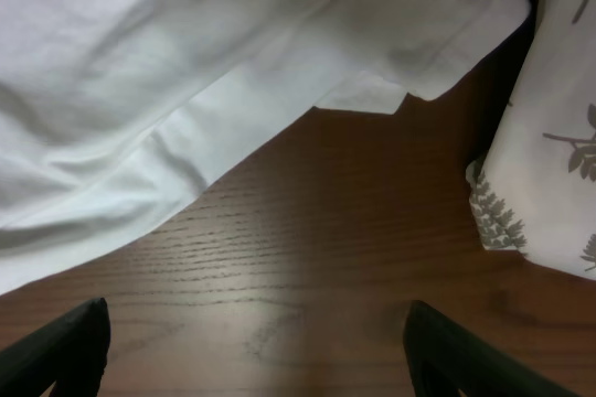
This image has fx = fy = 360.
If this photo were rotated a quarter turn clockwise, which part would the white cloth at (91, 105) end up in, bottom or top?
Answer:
Top.
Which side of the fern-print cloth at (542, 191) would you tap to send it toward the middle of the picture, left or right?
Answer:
Right.
